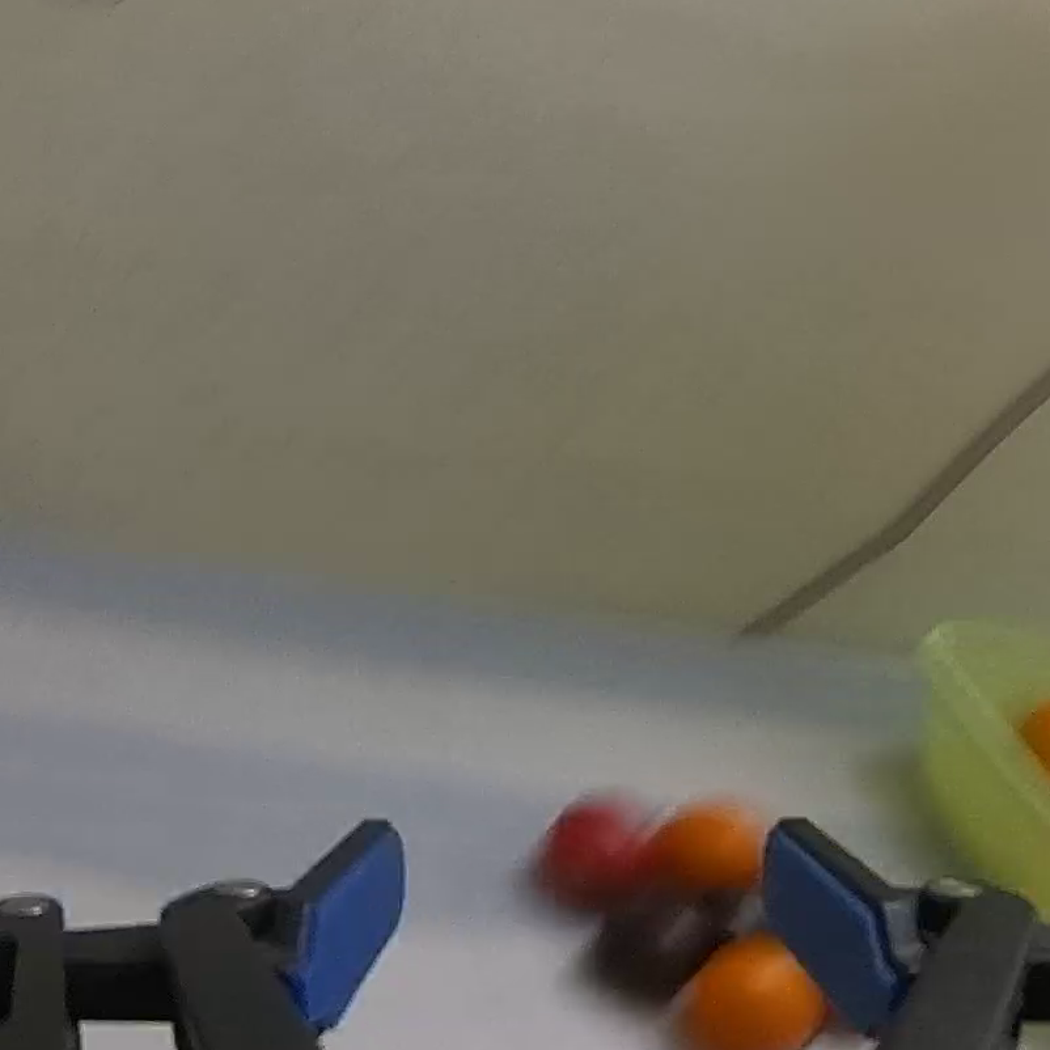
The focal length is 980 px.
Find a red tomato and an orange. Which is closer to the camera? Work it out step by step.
Red tomato: pixel (593, 858), depth ≈ 24.7 cm
Orange: pixel (754, 1006), depth ≈ 20.8 cm
Depths: 20.8 < 24.7
Closer: orange
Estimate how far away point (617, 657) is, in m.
0.406
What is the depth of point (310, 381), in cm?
34.7
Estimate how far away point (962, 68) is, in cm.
33.4
